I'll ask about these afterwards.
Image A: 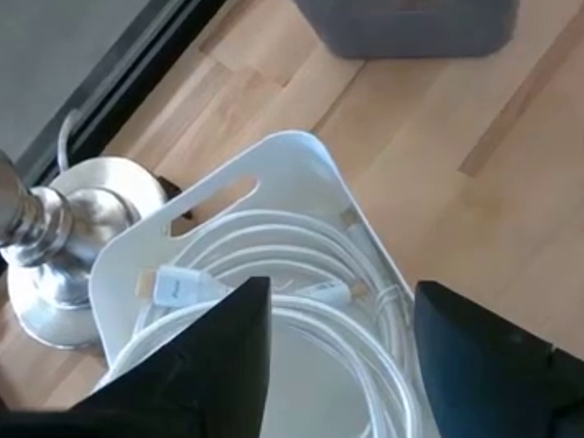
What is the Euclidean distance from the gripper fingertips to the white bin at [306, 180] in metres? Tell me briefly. 0.18 meters.
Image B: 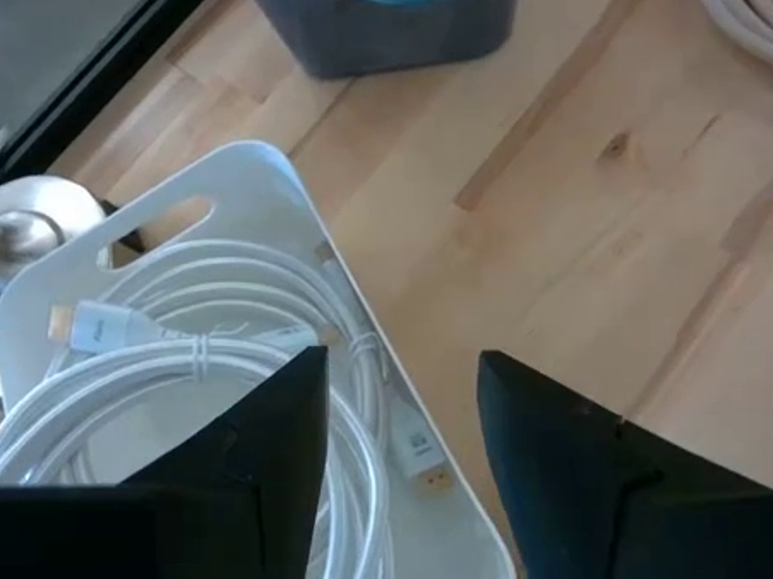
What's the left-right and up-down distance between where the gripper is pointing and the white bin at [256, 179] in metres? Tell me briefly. 0.05 meters left and 0.01 meters up, then it's aligned.
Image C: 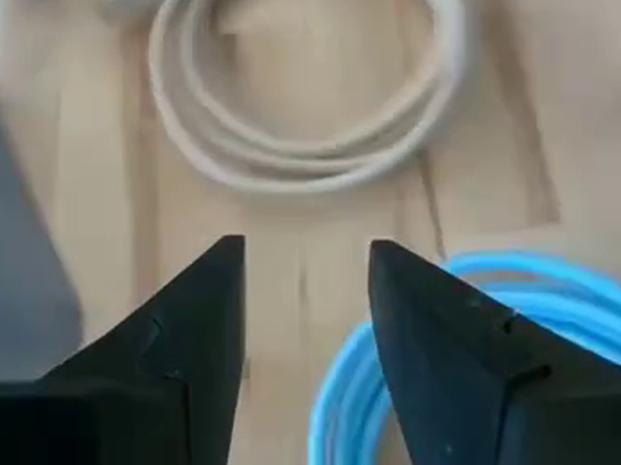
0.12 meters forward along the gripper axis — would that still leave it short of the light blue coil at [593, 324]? no
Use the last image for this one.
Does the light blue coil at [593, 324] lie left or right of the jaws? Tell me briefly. My answer: right.
